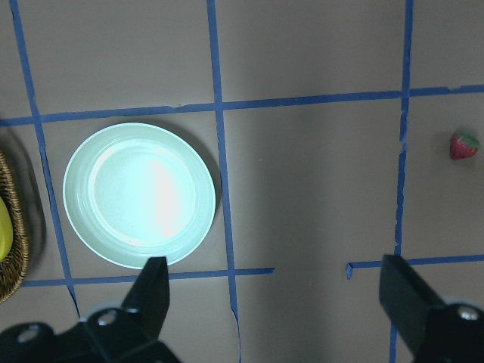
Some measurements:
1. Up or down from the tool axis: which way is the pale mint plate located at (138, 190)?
down
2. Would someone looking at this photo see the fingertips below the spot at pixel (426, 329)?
no
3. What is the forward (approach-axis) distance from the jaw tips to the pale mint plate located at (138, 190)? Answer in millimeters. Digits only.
309
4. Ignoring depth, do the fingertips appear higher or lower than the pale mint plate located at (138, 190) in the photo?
lower
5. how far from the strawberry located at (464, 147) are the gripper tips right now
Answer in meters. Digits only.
0.39
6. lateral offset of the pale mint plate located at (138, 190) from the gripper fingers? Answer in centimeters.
16 left
